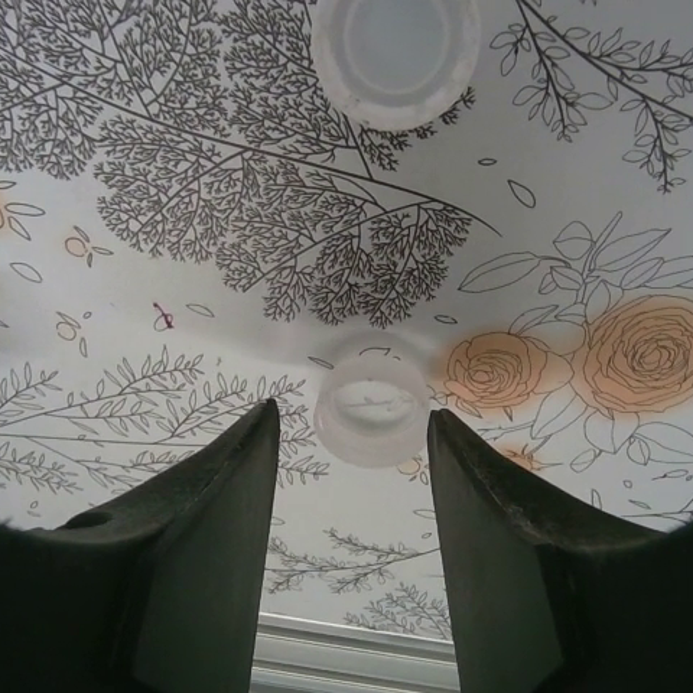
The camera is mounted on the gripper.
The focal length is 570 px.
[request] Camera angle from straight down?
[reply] 34 deg
